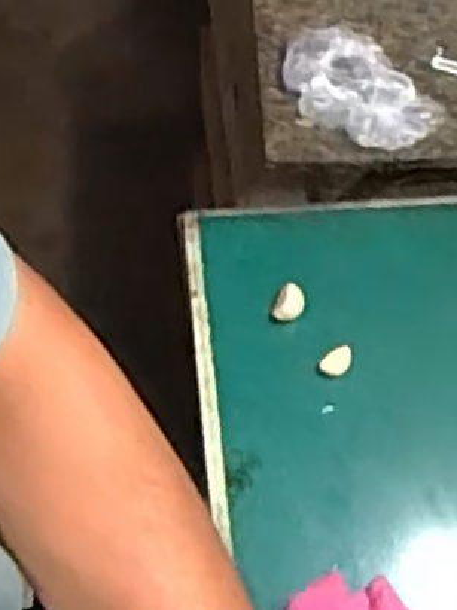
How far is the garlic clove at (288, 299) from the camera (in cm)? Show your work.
Edge pixels: (288, 281), (288, 322)
Actual size ≈ 2.9 cm
Size in the image = 322 - 281 = 41 px
Focal length ≈ 1090 px
Distance = focal length × actual size / size in the image = 1090 × 2.9 / 41 = 77.1 cm
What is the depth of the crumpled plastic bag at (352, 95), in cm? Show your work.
Edge pixels: (297, 33), (411, 146)
Actual size ≈ 13.5 cm
Size in the image = √((411 - 297)² + (146 - 33)²) = 161 px
Distance = focal length × actual size / size in the image = 1090 × 13.5 / 161 = 91.4 cm
